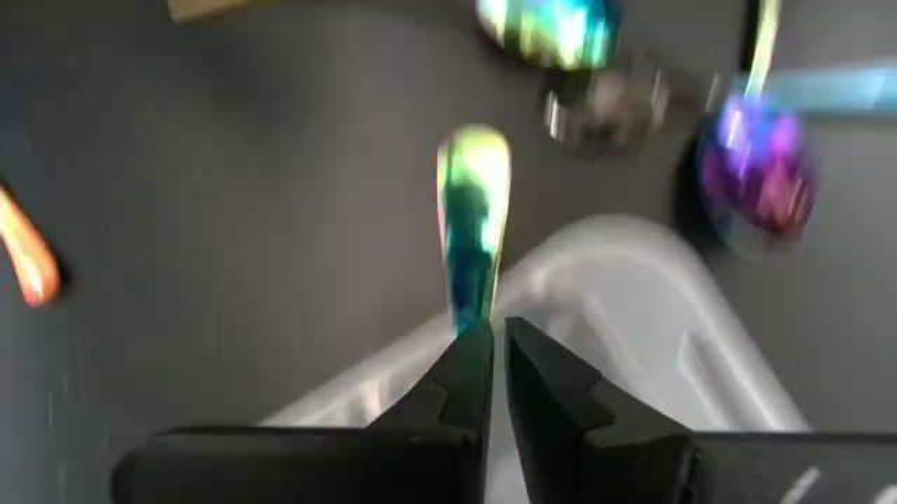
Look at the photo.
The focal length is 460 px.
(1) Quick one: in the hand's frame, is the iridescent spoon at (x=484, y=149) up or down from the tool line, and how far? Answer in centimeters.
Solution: 3.2 cm up
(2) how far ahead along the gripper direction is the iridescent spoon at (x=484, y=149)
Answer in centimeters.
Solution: 10.3 cm
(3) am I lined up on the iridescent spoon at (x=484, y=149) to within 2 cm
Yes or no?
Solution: no
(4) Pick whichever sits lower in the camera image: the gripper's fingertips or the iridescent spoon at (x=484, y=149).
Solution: the gripper's fingertips
